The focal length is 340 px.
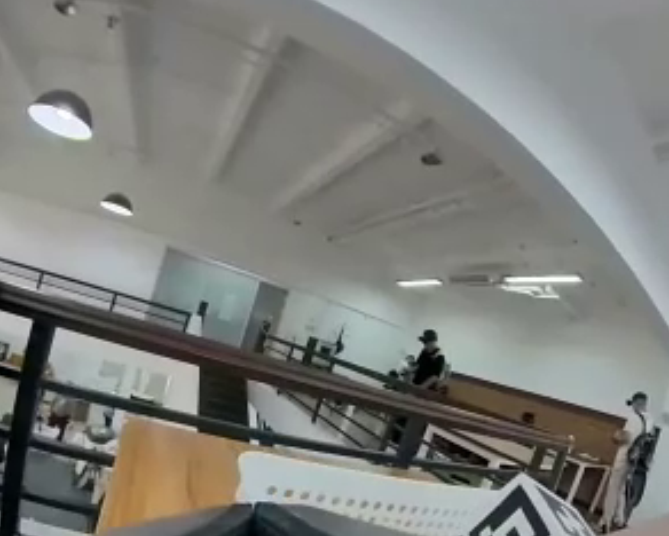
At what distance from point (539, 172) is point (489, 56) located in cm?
58.3

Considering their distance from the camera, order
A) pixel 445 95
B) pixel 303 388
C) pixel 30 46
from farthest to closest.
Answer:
pixel 30 46, pixel 445 95, pixel 303 388

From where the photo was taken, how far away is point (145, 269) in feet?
20.067

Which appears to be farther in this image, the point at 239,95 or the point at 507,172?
the point at 239,95

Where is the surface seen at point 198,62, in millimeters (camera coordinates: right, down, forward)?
(-1441, -2445, 3652)

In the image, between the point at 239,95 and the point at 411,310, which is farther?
the point at 411,310

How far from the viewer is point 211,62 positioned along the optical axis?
3632 mm

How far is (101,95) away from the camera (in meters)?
4.111

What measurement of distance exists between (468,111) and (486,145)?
0.767 feet

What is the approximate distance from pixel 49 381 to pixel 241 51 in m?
3.805

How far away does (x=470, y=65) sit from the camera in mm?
1447

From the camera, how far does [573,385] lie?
193.75 inches

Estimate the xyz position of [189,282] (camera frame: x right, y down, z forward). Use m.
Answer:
(-2.871, 0.233, 6.503)

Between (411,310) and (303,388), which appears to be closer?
(303,388)

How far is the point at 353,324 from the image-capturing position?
7425mm

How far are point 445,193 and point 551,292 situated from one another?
2.111 meters

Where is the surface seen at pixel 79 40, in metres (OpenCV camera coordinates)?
(-2.725, -2.843, 3.101)

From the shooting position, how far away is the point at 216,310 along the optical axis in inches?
263.92

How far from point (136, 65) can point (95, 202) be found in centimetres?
319.5

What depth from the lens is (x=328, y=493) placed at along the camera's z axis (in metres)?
0.255

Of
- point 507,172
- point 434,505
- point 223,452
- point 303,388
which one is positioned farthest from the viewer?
point 507,172

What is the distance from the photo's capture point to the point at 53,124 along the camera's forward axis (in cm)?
213.0

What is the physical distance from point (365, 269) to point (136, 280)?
15.679 feet
